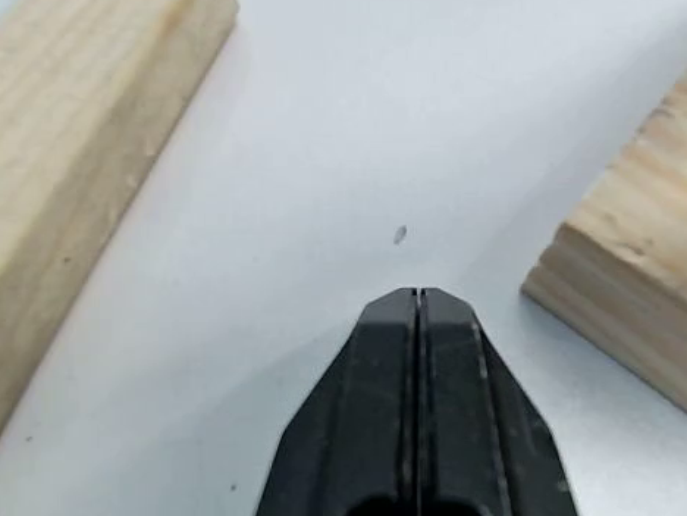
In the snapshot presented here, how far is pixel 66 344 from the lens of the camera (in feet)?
0.360

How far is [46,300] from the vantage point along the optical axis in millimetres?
108

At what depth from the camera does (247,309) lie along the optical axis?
10.9 cm

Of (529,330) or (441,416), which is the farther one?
(529,330)

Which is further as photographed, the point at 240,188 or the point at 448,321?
the point at 240,188

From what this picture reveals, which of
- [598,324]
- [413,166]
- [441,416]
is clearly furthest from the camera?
[413,166]

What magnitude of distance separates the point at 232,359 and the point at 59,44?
0.297ft

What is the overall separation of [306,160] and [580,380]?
0.284ft

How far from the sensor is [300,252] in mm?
113

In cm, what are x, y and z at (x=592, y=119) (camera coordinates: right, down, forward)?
(6.9, -3.8, 11.5)

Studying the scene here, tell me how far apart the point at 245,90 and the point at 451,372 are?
0.345ft

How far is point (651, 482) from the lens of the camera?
0.264 ft

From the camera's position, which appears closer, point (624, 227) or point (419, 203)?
point (624, 227)

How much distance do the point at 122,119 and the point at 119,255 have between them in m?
0.033

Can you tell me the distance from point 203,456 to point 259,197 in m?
0.061

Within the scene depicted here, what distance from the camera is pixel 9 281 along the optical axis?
9.8 cm

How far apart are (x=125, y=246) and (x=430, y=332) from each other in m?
0.084

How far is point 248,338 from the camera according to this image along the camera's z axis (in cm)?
10.6

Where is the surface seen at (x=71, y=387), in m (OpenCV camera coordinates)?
(-0.058, 0.028, 0.106)

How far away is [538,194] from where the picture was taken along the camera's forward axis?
0.109 meters

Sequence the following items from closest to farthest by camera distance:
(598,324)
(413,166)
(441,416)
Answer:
(441,416) → (598,324) → (413,166)

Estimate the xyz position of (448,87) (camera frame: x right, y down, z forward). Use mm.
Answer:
(30, -49, 126)

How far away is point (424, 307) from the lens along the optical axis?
0.252ft
